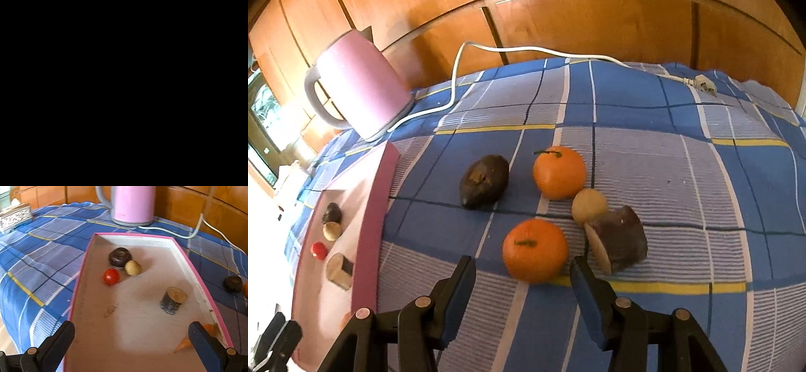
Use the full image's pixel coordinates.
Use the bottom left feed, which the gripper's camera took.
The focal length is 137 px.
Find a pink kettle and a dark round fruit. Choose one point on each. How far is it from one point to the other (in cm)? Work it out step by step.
Pink kettle: at (132, 191), depth: about 33.6 cm
Dark round fruit: at (120, 257), depth: about 23.6 cm
Difference in the image plane: about 22.0 cm
Depth difference = 33.6 - 23.6 = 10.0 cm
Total distance = sqrt(difference in the image plane^2 + depth difference^2) = sqrt(22.0^2 + 10.0^2) = 24.2 cm
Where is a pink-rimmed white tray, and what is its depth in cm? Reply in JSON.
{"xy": [185, 259], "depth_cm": 25.0}
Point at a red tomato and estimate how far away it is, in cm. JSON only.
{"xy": [111, 277], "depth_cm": 20.4}
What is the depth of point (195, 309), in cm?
19.3
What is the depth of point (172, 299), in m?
0.170
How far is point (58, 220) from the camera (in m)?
0.451
